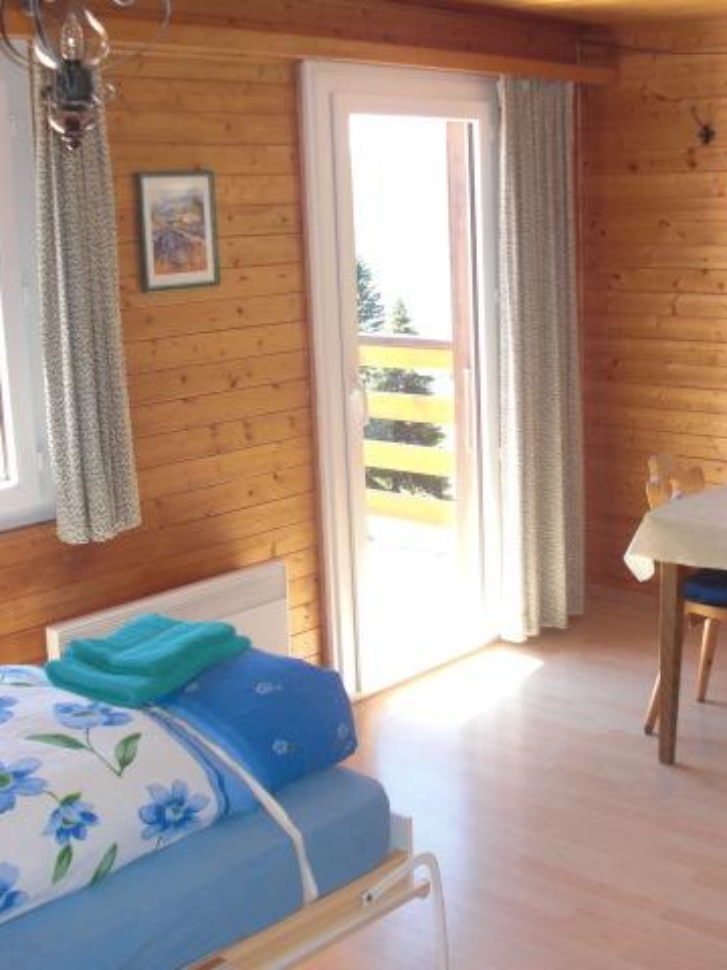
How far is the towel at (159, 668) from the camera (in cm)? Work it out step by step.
Opposite edges: (61, 688), (241, 634)
Real span ≈ 41.5 cm
Span in the image = √((241 − 61)² + (688 − 634)²) = 188 px
Focal length ≈ 1340 px
Distance from the camera = focal length × real span ÷ span in the image = 1340 × 41.5 ÷ 188 = 295.8 cm
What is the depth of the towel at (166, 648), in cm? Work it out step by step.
Opposite edges: (68, 644), (249, 644)
Real span ≈ 40.2 cm
Span in the image = 249 − 68 = 181 px
Distance from the camera = focal length × real span ÷ span in the image = 1340 × 40.2 ÷ 181 = 297.6 cm
